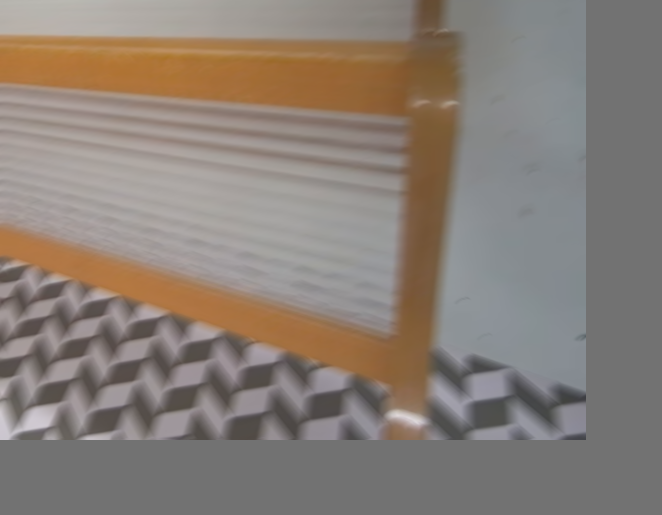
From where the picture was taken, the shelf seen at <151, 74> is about 185 millimeters away.
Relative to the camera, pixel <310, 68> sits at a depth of 165 millimeters.
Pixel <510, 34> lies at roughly 321 millimeters from the camera.
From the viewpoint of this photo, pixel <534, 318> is 463 millimeters away.
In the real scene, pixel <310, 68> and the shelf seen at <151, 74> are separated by 60 millimeters, point to point.
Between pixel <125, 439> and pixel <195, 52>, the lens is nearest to pixel <195, 52>.
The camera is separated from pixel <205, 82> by 181 millimeters.
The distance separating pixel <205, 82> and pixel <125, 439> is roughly 338 millimeters.
